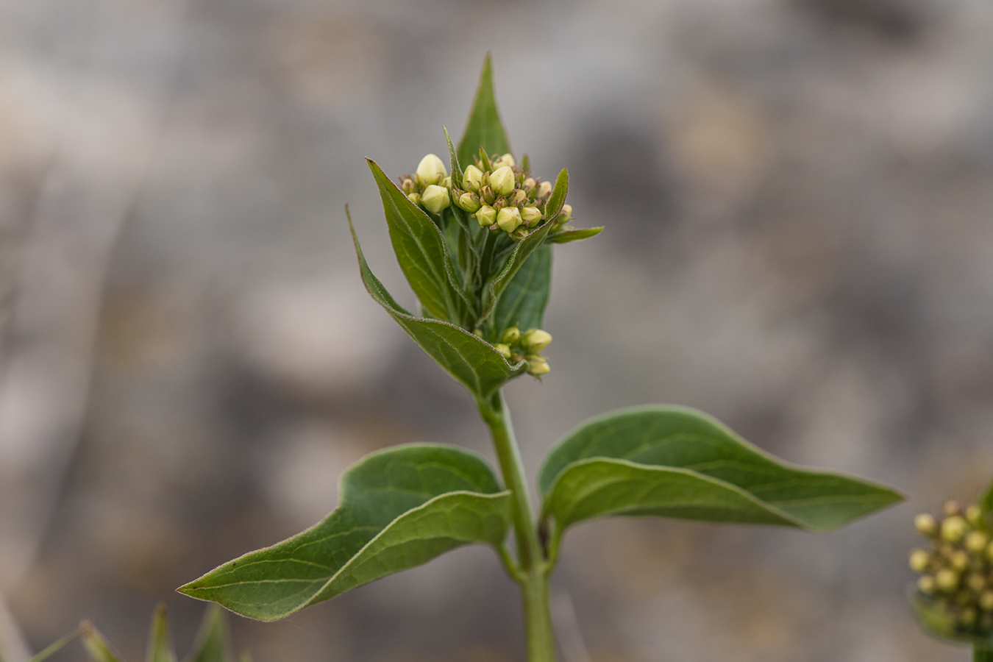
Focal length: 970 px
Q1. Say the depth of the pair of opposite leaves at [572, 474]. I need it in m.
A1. Approximately 0.160 m.

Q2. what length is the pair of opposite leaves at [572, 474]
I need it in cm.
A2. I'd say 11.9 cm.

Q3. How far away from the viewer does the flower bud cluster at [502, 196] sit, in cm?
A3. The camera is 14.8 cm from the flower bud cluster at [502, 196].

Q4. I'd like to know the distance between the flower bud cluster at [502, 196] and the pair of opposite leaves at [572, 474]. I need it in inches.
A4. It comes to 1.9 in.

